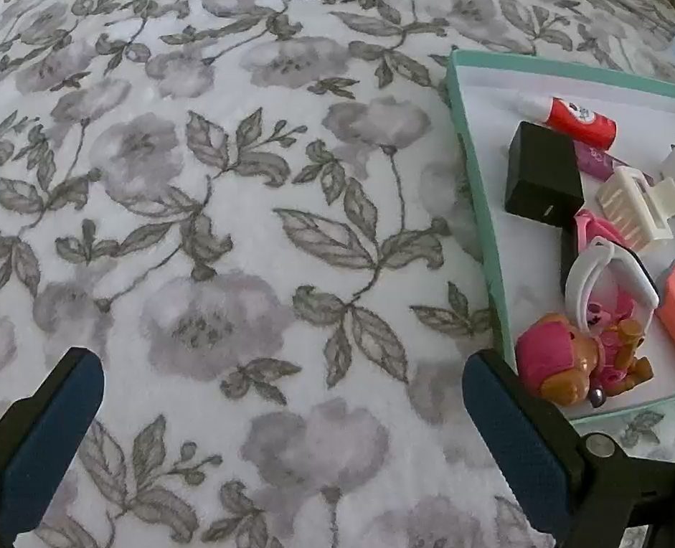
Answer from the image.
The segment joining the surface at x=476, y=391 and the surface at x=402, y=102 has a length of 0.22 m.
The depth at the surface at x=491, y=195 is 0.25 m.
Comparing the surface at x=563, y=125 and the surface at x=204, y=546, the smaller distance from the camera belongs to the surface at x=204, y=546.
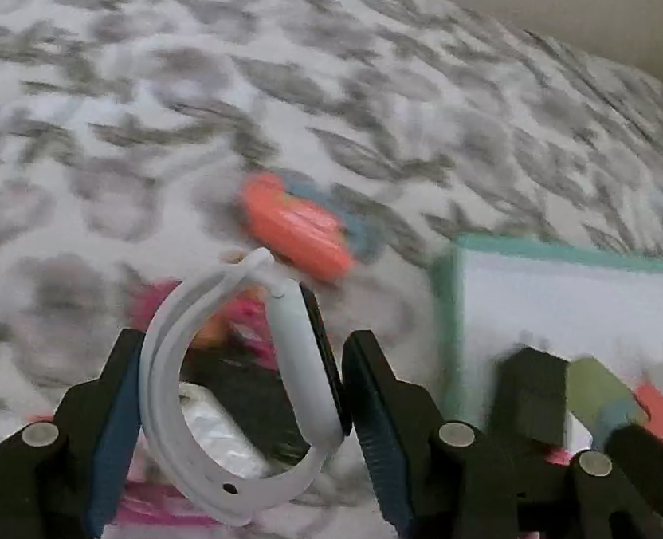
The segment joining the surface at x=525, y=9 and the surface at x=519, y=225 has a length of 0.31 m.
The depth at the surface at x=362, y=110 is 0.32 m.
Comparing the surface at x=125, y=535 and the surface at x=602, y=42, the smaller distance from the camera belongs to the surface at x=125, y=535.
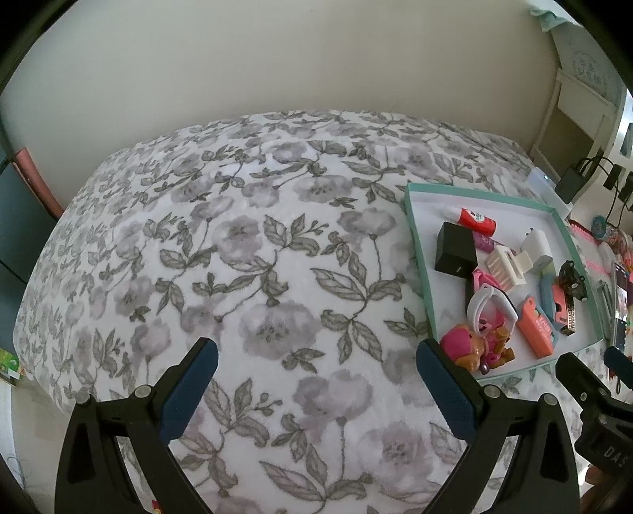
The segment joining the surface at x=201, y=314 and the surface at x=274, y=218 has a length of 0.14 m.
The depth at the surface at x=140, y=207 is 0.34 m.
Comparing the surface at x=221, y=240 and the surface at x=201, y=314, the smaller distance from the camera belongs to the surface at x=201, y=314.
